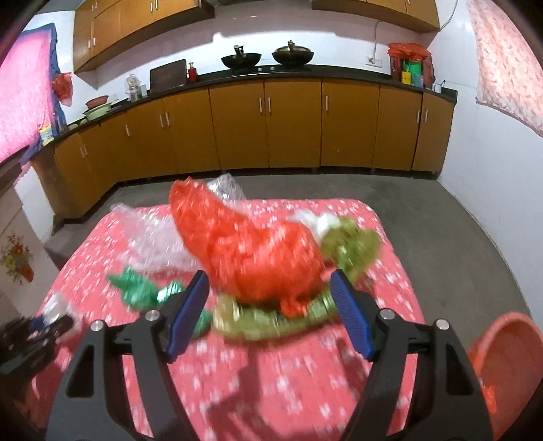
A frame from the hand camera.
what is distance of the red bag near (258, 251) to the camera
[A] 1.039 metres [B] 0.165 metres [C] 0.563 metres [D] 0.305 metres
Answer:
[B]
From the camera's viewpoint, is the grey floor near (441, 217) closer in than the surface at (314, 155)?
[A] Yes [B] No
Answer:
[A]
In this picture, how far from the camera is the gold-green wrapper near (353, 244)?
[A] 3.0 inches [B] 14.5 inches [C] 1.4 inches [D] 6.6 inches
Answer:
[D]
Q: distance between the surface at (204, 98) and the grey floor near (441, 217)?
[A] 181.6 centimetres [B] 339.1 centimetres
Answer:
[A]
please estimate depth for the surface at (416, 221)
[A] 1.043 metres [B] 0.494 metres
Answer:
[A]
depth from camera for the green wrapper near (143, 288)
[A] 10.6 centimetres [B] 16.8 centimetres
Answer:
[B]
